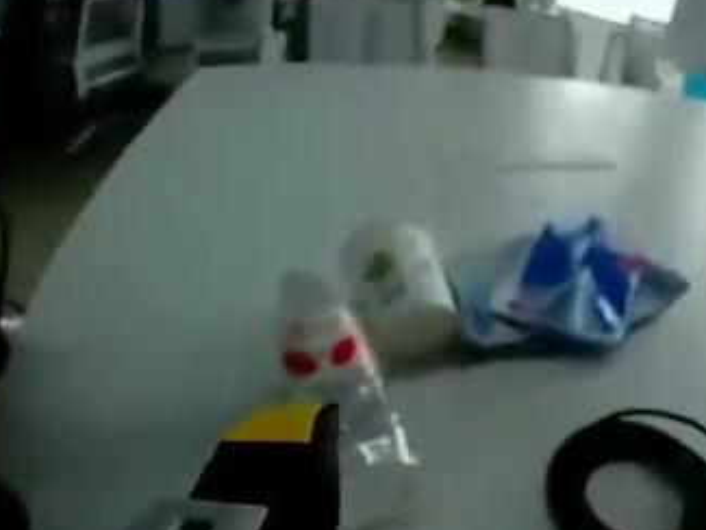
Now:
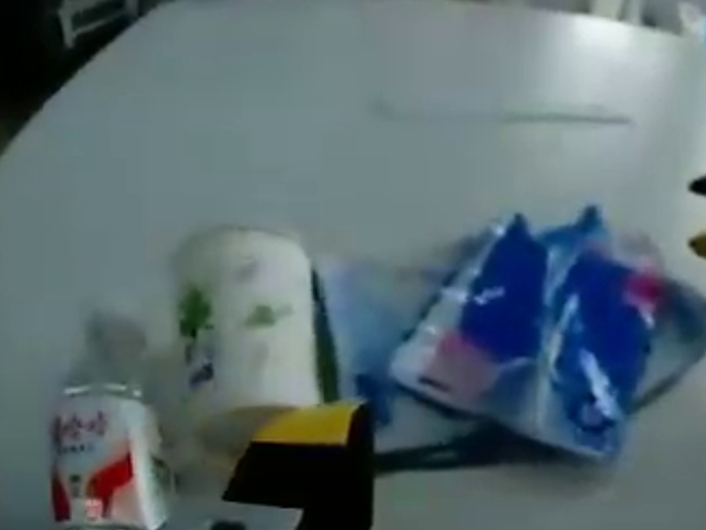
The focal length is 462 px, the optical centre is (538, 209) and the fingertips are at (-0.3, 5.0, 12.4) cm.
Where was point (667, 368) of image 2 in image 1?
[648, 309]
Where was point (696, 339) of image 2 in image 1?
[666, 293]
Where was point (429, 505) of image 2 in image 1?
[514, 377]
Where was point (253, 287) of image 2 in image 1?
[417, 250]
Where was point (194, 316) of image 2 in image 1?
[379, 267]
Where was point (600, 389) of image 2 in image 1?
[609, 317]
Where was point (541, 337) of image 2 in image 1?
[572, 290]
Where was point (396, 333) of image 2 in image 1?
[484, 287]
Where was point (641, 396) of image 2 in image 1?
[633, 323]
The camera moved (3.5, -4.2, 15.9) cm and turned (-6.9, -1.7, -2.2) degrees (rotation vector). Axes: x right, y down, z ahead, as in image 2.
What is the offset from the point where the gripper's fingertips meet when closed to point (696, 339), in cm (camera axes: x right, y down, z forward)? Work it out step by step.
In image 1: (666, 293)
Lens distortion: large, but it has little effect on this depth
Corrected for the turn = (666, 293) rotated by (6.9, 1.7, 2.2) degrees = (677, 242)
Shift in y = 242 - 339 = -97 px
Pixels from centre = 242 - 209 = 33 px
Depth = (focal length * move down - pixels from centre * move ahead) / shift = (462 * (-4.2) - 33 * 15.9) / (-97) = (-1940.4 - 524.7) / (-97) = -2465.1 / (-97) = 25.4 cm
Right of the camera ≈ 9.3 cm
Down from the camera ≈ 7.7 cm
Offset = (right, down, depth) - fingertips = (9.3, 7.7, 25.4) - (-0.3, 5.0, 12.4) = (9.6, 2.7, 13.0) cm
Between the fingers? no
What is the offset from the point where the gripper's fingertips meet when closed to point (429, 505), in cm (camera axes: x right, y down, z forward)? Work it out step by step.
In image 1: (514, 377)
Lens distortion: too large to triangulate
Estimated depth ≈ 15.5 cm
Right of the camera ≈ -4.4 cm
Down from the camera ≈ 11.9 cm
Offset = (right, down, depth) - fingertips = (-4.4, 11.9, 15.5) - (-0.3, 5.0, 12.4) = (-4.1, 6.9, 3.1) cm
Between the fingers? no
